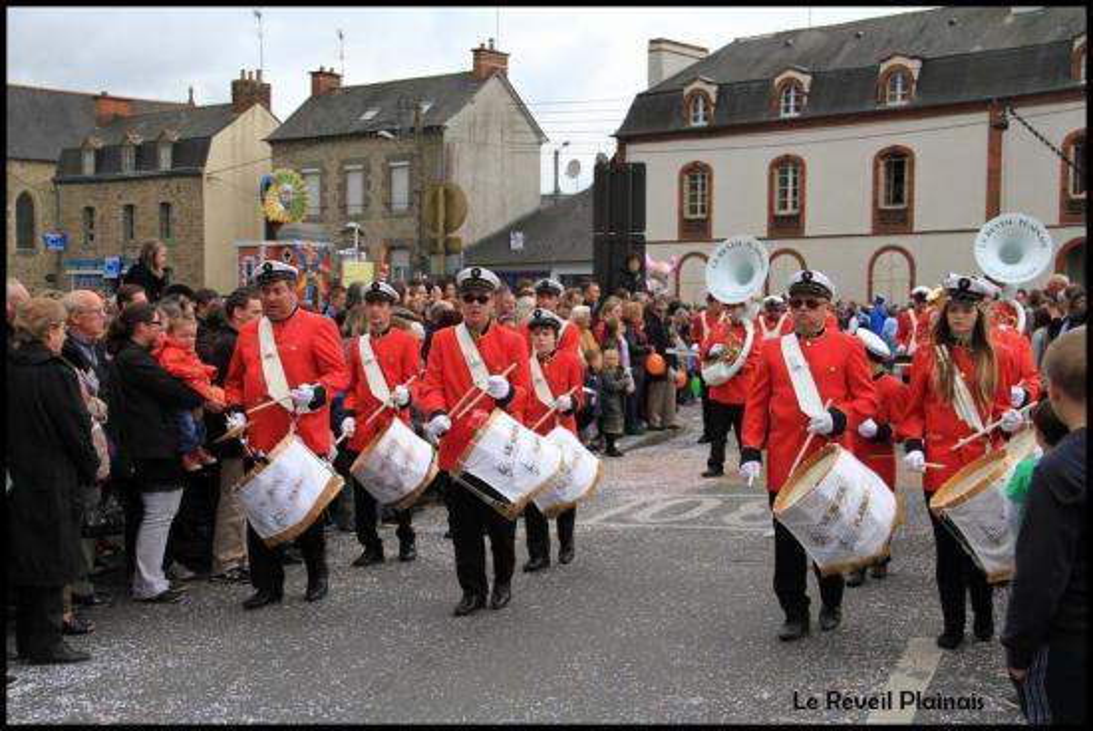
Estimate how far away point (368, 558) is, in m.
8.727
